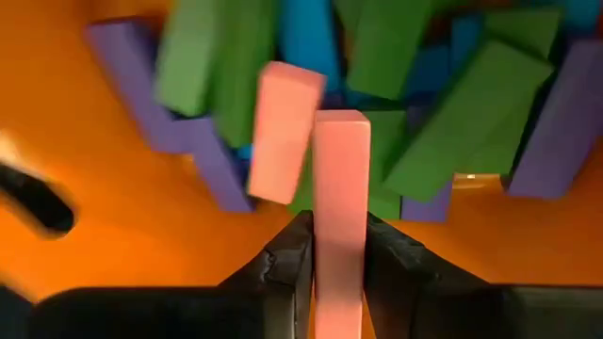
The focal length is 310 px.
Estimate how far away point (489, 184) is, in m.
0.16
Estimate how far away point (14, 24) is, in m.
0.13
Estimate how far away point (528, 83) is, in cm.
9.8
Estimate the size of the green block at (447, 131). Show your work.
Physical span ≈ 6.6 cm
Edge pixels: (393, 189), (522, 52)
Span in the image = √((522 - 393)² + (189 - 52)²) = 188 px
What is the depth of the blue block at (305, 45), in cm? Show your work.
Physical span ≈ 2.3 cm
Edge pixels: (280, 49), (335, 41)
Span in the image = √((335 - 280)² + (49 - 41)²) = 56 px
Distance from the camera = focal length · physical span / span in the image = 310 · 2.3 / 56 = 12.7 cm
